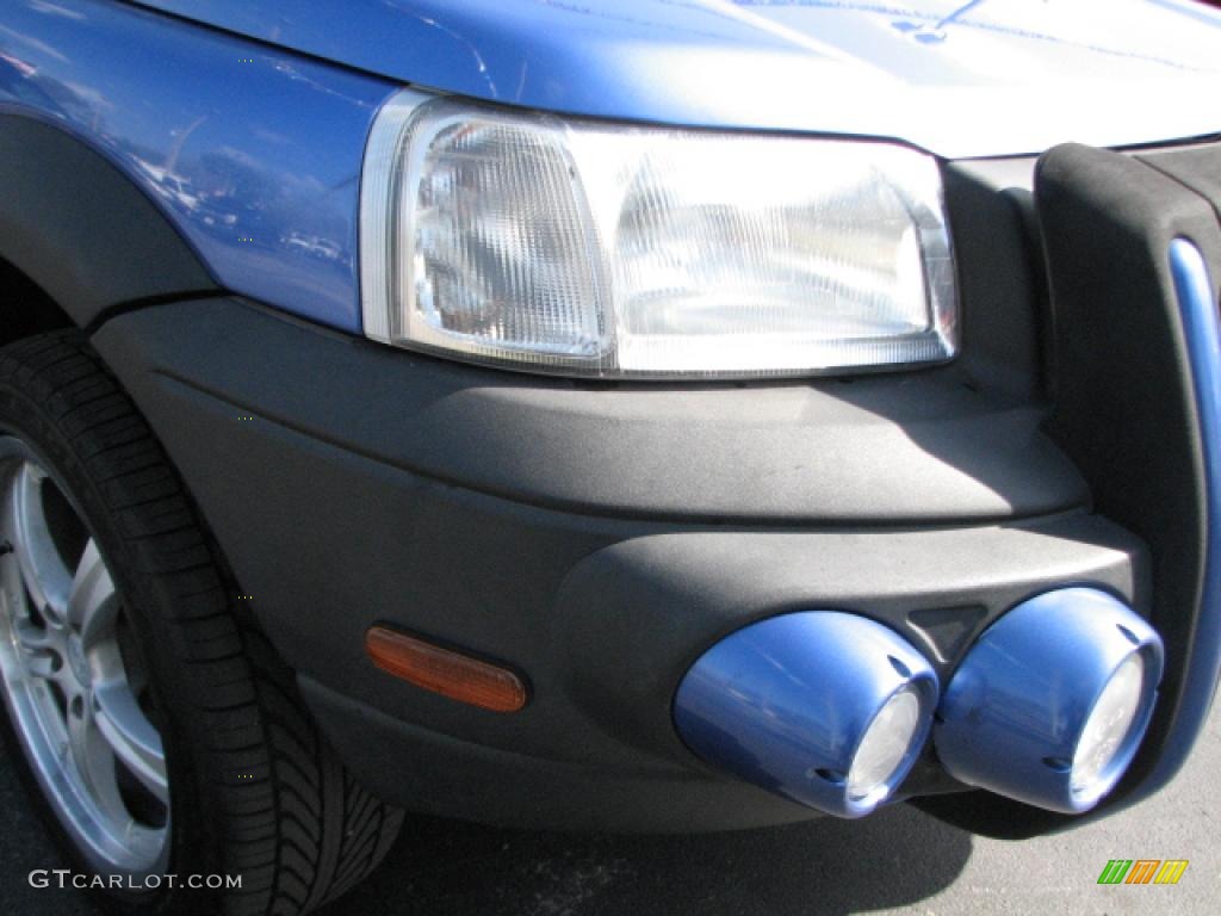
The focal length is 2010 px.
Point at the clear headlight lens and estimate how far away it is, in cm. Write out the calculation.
Location: (649, 247)
Endpoints: (365, 222), (952, 271)
Apparent size = sqrt((952 - 365)^2 + (271 - 222)^2) = 589 px
Real size ≈ 40.7 cm
Depth = focal length * real size / apparent size = 2010 * 40.7 / 589 = 138.9 cm
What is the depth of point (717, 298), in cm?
141.7
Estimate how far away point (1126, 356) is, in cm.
137.9
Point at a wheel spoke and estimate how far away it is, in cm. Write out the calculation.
Location: (38, 545)
Endpoints: (20, 465), (56, 619)
Apparent size = sqrt((56 - 20)^2 + (619 - 465)^2) = 158 px
Real size ≈ 13.9 cm
Depth = focal length * real size / apparent size = 2010 * 13.9 / 158 = 176.8 cm
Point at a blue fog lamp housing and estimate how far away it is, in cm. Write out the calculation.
Location: (811, 709)
Endpoints: (676, 699), (930, 718)
Apparent size = sqrt((930 - 676)^2 + (718 - 699)^2) = 255 px
Real size ≈ 16.5 cm
Depth = focal length * real size / apparent size = 2010 * 16.5 / 255 = 130.1 cm
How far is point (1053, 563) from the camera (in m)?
1.357
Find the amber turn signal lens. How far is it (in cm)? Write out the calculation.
Location: (446, 670)
Endpoints: (365, 642), (525, 700)
Apparent size = sqrt((525 - 365)^2 + (700 - 642)^2) = 170 px
Real size ≈ 11.9 cm
Depth = focal length * real size / apparent size = 2010 * 11.9 / 170 = 140.7 cm
